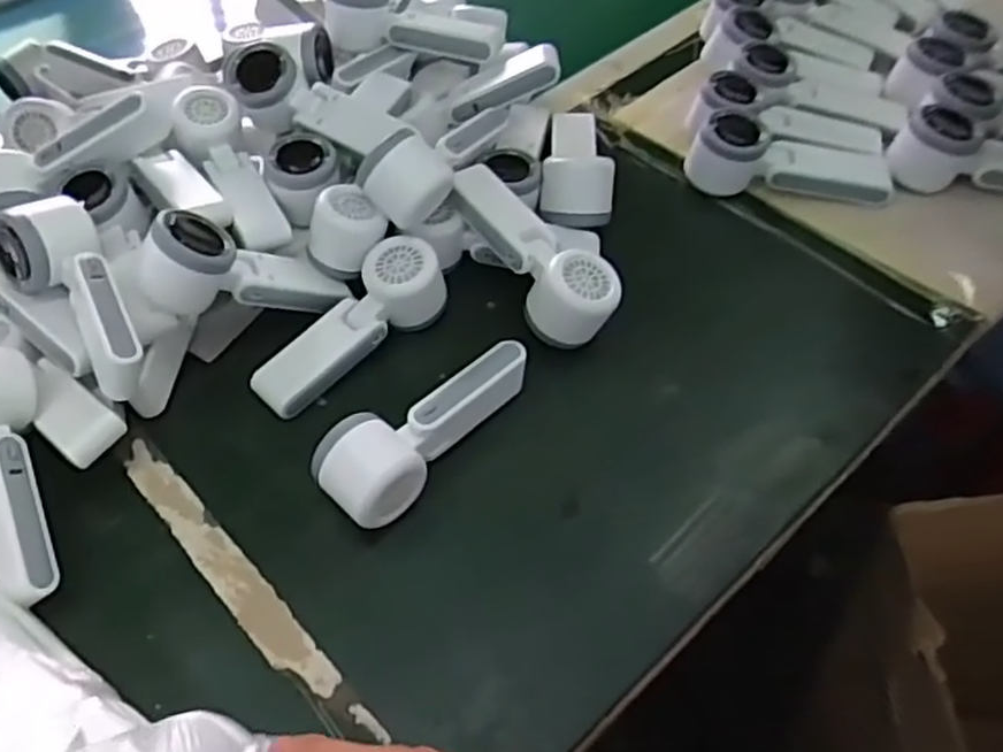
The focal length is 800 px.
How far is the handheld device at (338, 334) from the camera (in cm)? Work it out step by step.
Edge pixels: (274, 412), (435, 253)
Real size ≈ 16.7 cm
Size in the image = √((435 - 274)² + (412 - 253)²) = 226 px
Depth = focal length · real size / size in the image = 800 · 16.7 / 226 = 59.1 cm
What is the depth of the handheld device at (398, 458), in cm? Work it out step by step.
Edge pixels: (341, 509), (513, 339)
Real size ≈ 16.1 cm
Size in the image = √((513 - 341)² + (509 - 339)²) = 242 px
Depth = focal length · real size / size in the image = 800 · 16.1 / 242 = 53.2 cm
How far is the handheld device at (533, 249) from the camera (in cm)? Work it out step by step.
Edge pixels: (480, 163), (588, 342)
Real size ≈ 15.8 cm
Size in the image = √((588 - 480)² + (342 - 163)²) = 209 px
Depth = focal length · real size / size in the image = 800 · 15.8 / 209 = 60.5 cm
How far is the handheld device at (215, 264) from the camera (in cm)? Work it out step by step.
Edge pixels: (154, 219), (348, 297)
Real size ≈ 15.1 cm
Size in the image = √((348 - 154)² + (297 - 219)²) = 209 px
Depth = focal length · real size / size in the image = 800 · 15.1 / 209 = 57.8 cm
